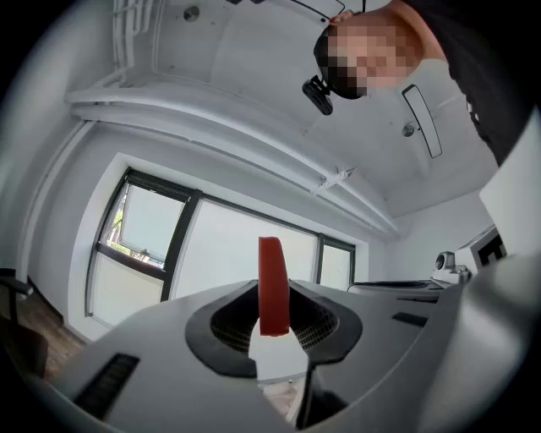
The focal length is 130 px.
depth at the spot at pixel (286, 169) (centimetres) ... 99
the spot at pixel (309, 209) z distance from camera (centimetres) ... 139
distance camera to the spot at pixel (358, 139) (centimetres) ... 143
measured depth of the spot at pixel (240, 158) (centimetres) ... 102
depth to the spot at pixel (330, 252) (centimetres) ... 180
